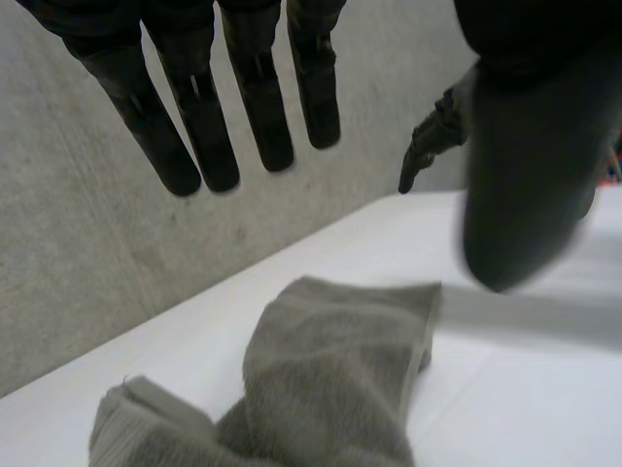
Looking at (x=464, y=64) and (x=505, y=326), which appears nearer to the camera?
(x=505, y=326)

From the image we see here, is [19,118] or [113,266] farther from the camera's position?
[113,266]

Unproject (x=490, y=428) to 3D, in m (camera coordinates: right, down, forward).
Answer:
(0.126, 0.135, 0.267)

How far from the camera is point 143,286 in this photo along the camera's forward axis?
675 millimetres

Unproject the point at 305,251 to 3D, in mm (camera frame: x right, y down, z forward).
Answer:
(-13, 30, 775)

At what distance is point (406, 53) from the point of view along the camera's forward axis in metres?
1.060

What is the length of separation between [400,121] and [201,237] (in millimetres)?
651

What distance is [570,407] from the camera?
0.262 m

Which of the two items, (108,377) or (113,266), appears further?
(113,266)

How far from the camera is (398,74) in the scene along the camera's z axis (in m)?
1.046

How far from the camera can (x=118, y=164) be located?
64.0 centimetres

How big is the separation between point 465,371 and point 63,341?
60.0 centimetres

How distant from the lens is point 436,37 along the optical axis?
1141 millimetres

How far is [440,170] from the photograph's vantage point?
1.184 metres

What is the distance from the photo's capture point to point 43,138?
57.6cm

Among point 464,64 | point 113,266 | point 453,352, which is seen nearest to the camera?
point 453,352

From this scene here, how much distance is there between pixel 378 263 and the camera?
59.5cm

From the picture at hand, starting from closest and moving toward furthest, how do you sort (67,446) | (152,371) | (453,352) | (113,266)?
1. (453,352)
2. (67,446)
3. (152,371)
4. (113,266)

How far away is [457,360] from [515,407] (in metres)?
0.068

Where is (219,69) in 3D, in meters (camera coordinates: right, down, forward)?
(-0.180, -0.325, 0.738)

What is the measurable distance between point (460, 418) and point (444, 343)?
9.1 centimetres

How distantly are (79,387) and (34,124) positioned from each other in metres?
0.392

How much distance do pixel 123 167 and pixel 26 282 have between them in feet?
0.754
